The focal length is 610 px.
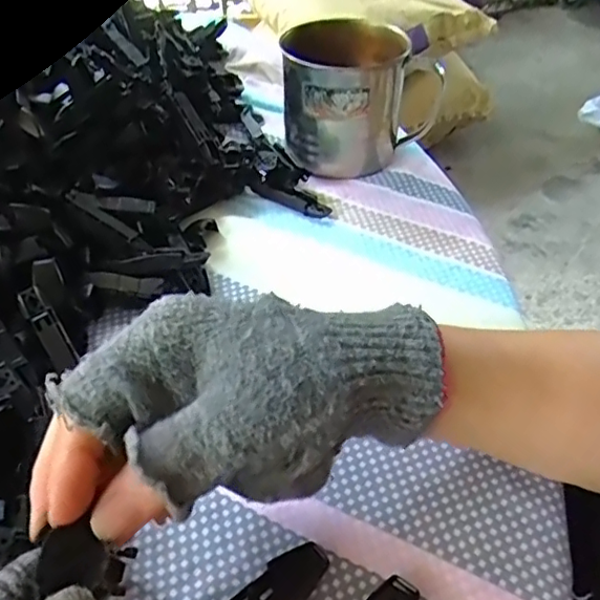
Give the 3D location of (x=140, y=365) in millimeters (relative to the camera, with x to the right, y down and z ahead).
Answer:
(-52, 21, 199)

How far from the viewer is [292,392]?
0.197m

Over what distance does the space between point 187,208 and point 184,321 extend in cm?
23.6

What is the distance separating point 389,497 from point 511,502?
0.055m

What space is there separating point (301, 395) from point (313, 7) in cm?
175.3

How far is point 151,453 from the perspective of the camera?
0.613 ft

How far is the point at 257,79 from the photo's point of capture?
60.2 cm

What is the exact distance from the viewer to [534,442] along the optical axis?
25.9 centimetres

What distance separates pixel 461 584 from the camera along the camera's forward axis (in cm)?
25.5

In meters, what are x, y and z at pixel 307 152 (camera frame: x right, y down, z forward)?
(0.006, -0.115, 0.478)

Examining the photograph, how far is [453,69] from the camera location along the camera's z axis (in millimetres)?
1808

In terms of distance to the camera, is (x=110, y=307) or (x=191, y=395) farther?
(x=110, y=307)

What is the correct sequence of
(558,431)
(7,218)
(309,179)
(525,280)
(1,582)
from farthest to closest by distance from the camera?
(525,280), (309,179), (7,218), (558,431), (1,582)

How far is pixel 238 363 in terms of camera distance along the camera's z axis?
0.199 meters

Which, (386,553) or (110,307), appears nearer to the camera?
(386,553)

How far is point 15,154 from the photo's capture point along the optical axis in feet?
1.205

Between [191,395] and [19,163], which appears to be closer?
[191,395]

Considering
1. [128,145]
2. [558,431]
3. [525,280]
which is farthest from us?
[525,280]

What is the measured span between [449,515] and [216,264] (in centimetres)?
21.6

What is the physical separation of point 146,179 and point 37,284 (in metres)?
0.110

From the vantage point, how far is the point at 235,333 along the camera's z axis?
0.205m

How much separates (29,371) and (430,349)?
0.679 ft

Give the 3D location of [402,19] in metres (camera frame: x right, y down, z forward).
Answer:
(0.260, -0.713, 1.562)
